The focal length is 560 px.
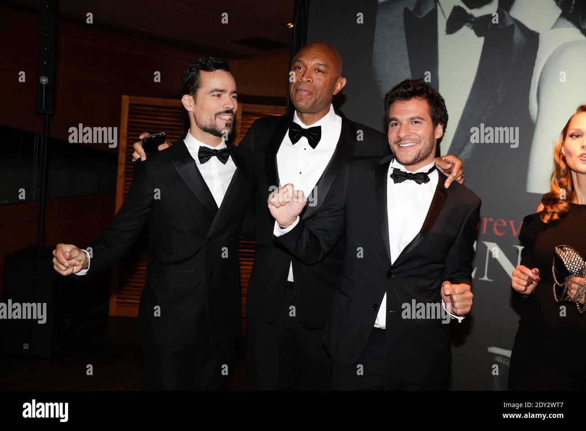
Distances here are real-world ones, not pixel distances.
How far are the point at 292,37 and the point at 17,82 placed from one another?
3.48m

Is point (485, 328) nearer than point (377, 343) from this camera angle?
No

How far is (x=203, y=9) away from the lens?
6406mm

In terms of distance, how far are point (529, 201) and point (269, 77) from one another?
247 inches

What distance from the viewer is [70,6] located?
6.04 m

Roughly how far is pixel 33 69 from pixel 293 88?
4337 mm

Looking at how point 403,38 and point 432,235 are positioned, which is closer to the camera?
point 432,235

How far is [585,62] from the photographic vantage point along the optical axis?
3559mm

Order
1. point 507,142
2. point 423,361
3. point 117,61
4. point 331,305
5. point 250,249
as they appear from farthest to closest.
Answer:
1. point 117,61
2. point 250,249
3. point 507,142
4. point 331,305
5. point 423,361

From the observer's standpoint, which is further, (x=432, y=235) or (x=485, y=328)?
(x=485, y=328)

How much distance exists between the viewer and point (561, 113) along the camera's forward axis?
142 inches

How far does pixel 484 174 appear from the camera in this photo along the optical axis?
3.75m

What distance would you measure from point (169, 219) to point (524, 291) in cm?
169

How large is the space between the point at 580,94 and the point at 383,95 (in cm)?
125

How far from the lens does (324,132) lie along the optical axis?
116 inches

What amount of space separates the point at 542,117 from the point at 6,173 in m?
5.10

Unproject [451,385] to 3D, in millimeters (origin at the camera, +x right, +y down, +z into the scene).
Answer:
(1068, 1141, 3779)

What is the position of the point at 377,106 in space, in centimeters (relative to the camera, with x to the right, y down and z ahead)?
(60, -76, 394)

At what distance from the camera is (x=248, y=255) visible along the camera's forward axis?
5.73m

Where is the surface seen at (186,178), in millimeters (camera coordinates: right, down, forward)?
(-486, -170, 2572)

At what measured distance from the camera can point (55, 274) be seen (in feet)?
15.8

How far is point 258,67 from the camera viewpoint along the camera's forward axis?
924 cm

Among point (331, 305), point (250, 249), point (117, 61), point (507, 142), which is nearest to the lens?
point (331, 305)
